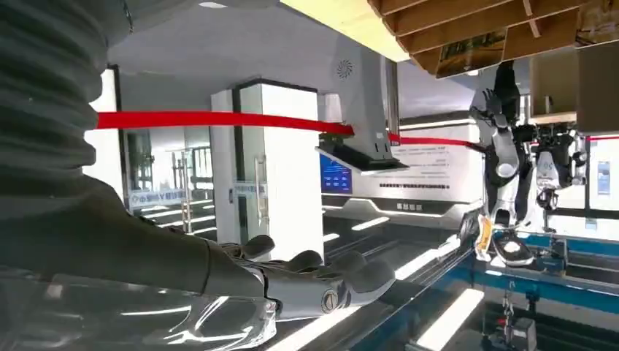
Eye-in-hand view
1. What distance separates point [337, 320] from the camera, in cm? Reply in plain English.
Measured from the camera, point [337, 320] is 318.9cm away.
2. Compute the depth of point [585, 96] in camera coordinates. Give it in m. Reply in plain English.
From the viewpoint of this photo, point [585, 96] is 0.289m away.
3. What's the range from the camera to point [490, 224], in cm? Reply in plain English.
Relative to the camera, point [490, 224] sits at a depth of 204.7cm.
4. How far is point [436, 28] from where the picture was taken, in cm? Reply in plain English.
The distance between the lens and point [436, 28] is 29.1cm.
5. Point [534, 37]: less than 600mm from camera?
yes
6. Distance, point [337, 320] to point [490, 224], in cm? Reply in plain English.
Taking depth into account, point [337, 320] and point [490, 224] are 184.6cm apart.
